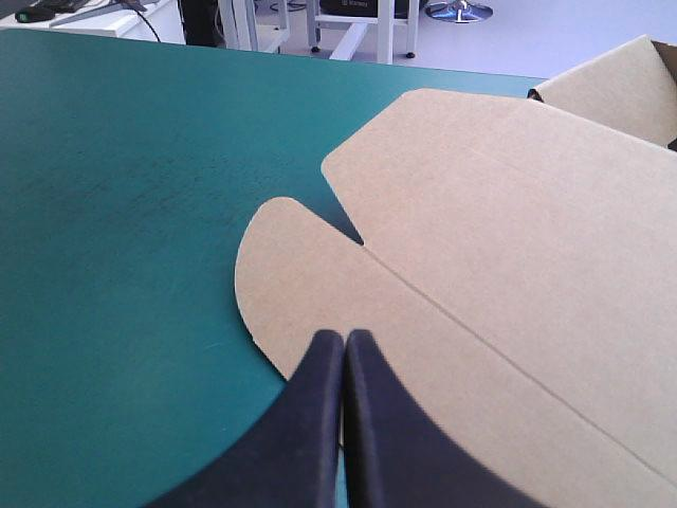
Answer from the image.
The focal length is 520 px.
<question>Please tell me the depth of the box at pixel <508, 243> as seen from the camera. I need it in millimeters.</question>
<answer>337 mm.</answer>
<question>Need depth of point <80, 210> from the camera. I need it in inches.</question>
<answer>18.5 in.</answer>
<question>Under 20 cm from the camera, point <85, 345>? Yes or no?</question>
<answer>No.</answer>
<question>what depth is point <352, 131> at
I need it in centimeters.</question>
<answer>57.8 cm.</answer>
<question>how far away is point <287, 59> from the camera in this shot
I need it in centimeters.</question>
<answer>74.6 cm.</answer>
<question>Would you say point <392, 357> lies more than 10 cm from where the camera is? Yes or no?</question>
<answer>Yes.</answer>
